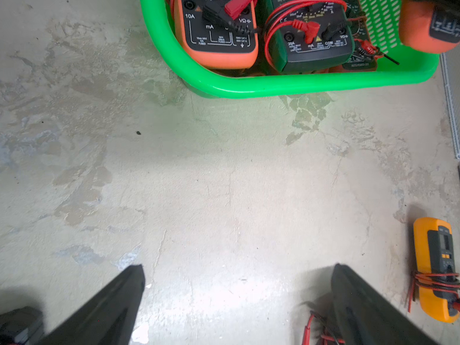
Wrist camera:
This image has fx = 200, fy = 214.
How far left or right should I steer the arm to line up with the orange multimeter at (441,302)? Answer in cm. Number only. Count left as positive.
-28.9

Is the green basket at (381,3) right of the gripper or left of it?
right

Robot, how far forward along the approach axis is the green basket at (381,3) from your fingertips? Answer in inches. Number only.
12.4

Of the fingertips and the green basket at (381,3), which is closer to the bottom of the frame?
the fingertips

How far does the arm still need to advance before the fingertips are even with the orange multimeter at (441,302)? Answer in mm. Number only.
106

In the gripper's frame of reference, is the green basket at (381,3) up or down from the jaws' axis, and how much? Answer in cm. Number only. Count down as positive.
-15.7

